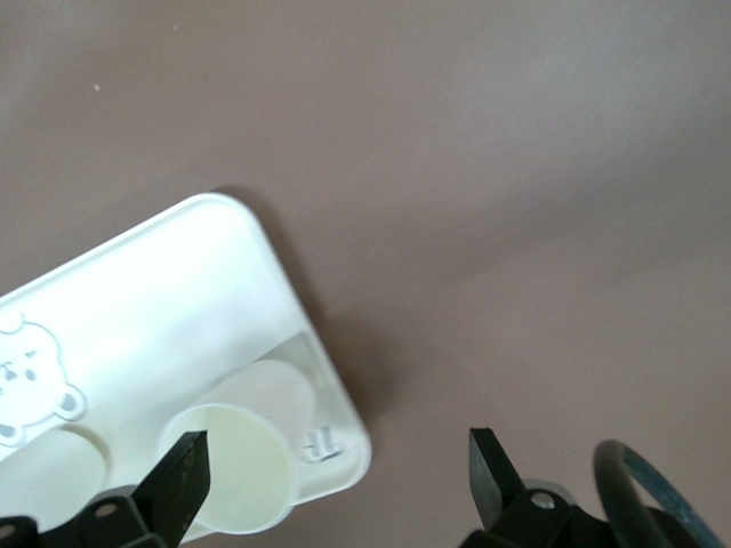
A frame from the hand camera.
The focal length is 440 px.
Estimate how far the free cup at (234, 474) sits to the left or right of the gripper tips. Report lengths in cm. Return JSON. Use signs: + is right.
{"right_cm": -5.5}
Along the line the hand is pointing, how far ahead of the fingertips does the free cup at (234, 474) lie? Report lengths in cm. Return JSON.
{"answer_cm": 4.9}
